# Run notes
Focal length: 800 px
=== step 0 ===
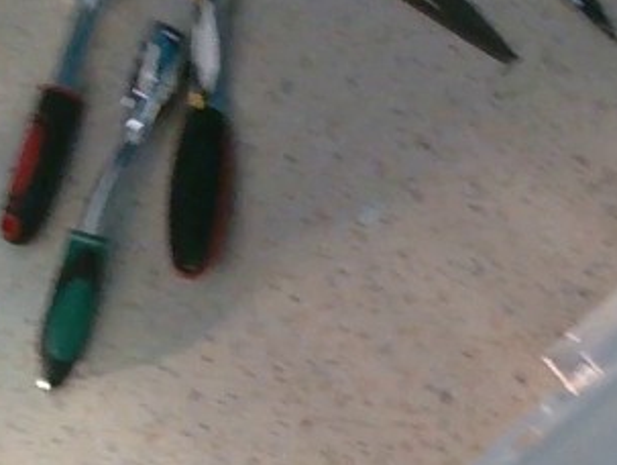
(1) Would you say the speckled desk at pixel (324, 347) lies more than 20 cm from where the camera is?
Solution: Yes.
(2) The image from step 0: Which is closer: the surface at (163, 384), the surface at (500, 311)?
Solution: surface at (500, 311)
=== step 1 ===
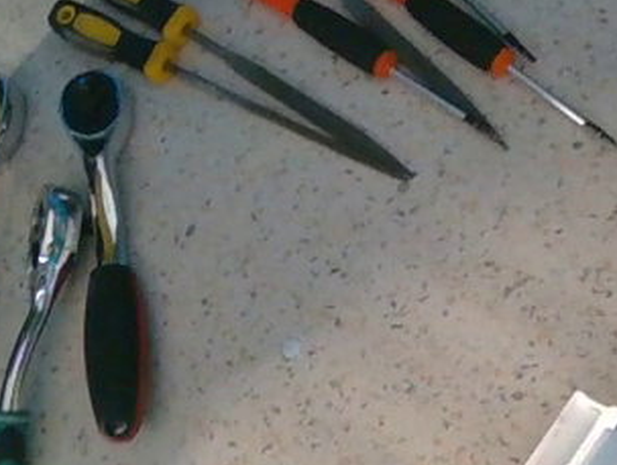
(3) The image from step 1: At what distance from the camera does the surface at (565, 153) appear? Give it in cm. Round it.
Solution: 28
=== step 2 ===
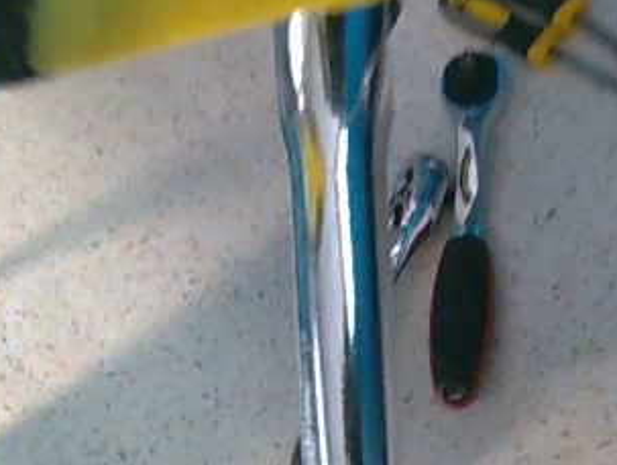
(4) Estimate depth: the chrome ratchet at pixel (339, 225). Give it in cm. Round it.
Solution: 8
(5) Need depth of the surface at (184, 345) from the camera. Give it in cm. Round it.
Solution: 38
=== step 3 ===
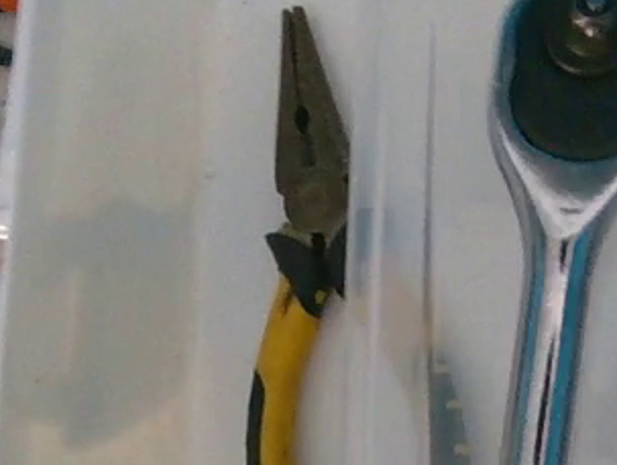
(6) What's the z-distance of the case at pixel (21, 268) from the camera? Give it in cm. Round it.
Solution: 18
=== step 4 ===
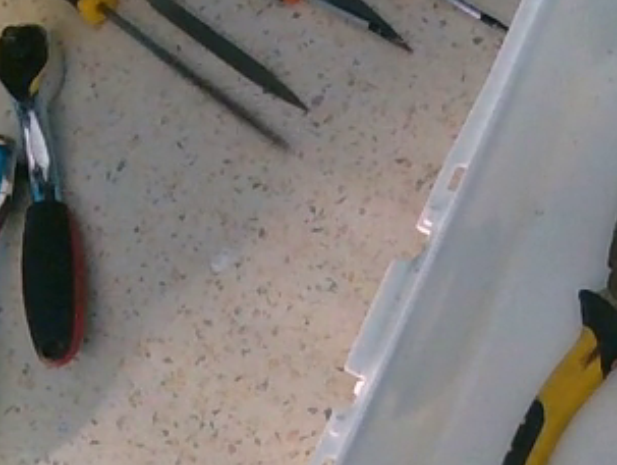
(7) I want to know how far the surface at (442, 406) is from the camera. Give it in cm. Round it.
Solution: 25
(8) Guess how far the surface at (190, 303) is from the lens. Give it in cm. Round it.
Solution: 30
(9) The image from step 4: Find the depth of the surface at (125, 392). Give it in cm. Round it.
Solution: 30
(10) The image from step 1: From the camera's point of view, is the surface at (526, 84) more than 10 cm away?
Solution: Yes.
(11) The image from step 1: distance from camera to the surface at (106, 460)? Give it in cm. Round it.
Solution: 30
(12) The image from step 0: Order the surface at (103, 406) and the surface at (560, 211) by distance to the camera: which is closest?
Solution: surface at (560, 211)
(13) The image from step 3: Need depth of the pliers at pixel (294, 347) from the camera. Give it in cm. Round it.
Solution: 21
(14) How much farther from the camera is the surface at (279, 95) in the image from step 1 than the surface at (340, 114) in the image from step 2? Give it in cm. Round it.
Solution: 23
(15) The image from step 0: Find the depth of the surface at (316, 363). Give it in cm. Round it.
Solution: 29
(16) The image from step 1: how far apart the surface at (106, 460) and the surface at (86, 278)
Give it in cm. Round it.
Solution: 7
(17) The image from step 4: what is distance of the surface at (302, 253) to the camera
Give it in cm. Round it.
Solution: 29
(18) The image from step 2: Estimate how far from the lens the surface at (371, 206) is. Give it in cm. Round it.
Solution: 8
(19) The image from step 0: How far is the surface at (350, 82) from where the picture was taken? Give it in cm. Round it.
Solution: 31
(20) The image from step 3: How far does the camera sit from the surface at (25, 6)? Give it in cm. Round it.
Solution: 19
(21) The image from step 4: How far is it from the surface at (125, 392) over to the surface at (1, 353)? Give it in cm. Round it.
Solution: 6
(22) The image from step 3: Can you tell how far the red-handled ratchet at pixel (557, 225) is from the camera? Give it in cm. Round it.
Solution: 12
